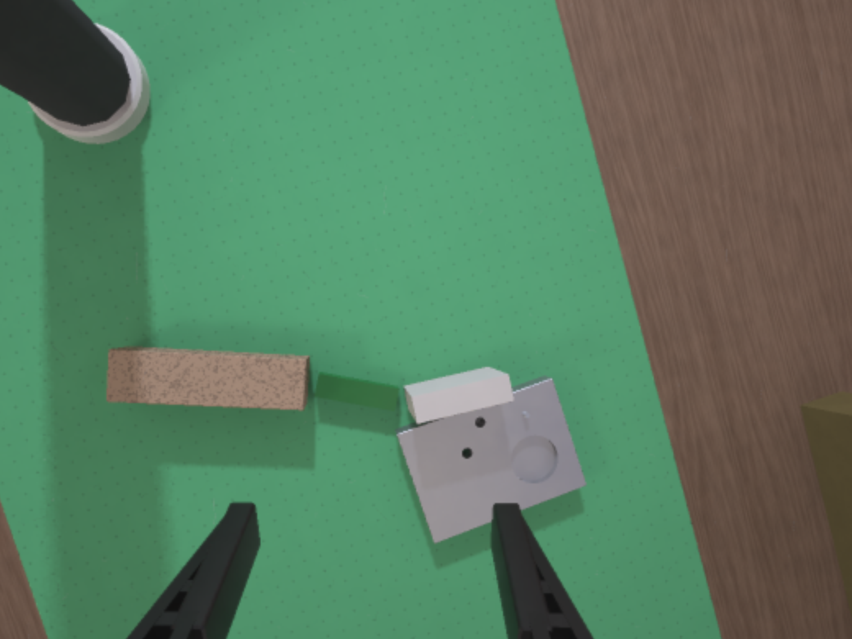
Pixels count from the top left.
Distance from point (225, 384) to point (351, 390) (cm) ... 10.1
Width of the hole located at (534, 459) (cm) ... 4.3
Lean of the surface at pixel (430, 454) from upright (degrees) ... 90
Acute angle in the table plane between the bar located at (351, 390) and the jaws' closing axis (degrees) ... 11
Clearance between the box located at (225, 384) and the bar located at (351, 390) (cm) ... 0.7
